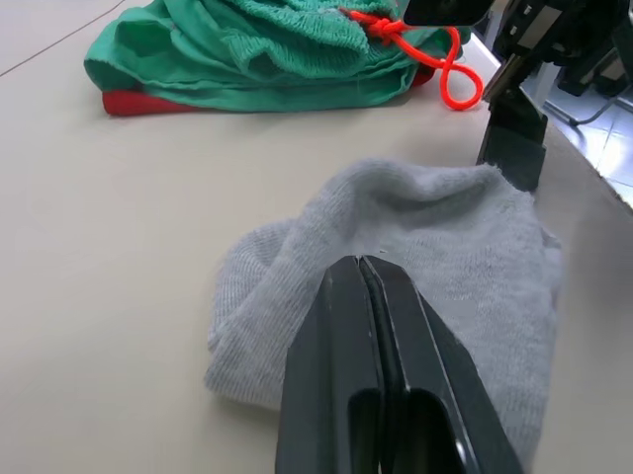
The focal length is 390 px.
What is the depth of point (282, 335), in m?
0.089
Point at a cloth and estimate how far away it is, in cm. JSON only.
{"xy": [229, 54], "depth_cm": 24.8}
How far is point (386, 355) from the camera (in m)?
0.062
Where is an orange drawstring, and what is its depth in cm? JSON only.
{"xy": [390, 30], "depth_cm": 25.7}
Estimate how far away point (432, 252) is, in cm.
12.4
